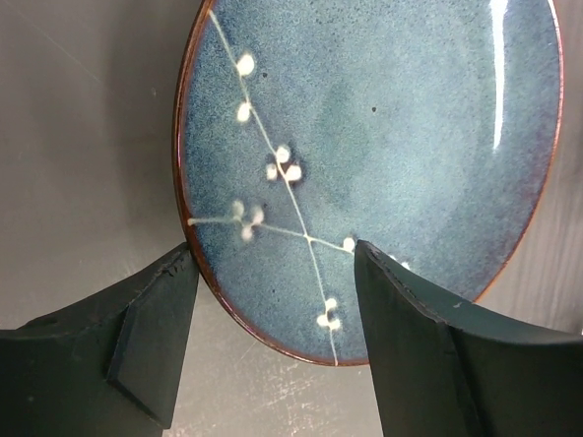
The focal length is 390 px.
the dark teal speckled plate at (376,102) offset left or right of the jaws ... Right: 50 mm.
forward gap from the gripper tips along the tool axis to the dark teal speckled plate ... 81 mm.
